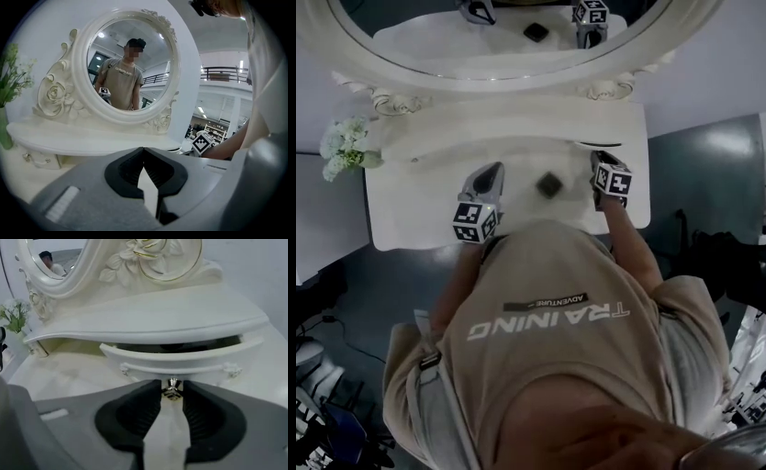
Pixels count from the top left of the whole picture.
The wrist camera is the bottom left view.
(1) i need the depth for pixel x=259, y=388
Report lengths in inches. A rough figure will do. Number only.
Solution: 4
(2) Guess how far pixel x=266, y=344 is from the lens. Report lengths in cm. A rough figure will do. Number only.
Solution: 11
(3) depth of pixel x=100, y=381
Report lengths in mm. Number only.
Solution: 208
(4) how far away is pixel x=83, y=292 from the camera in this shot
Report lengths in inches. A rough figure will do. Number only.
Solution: 10
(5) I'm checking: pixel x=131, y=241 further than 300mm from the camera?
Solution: no
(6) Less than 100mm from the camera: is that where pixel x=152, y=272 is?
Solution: no
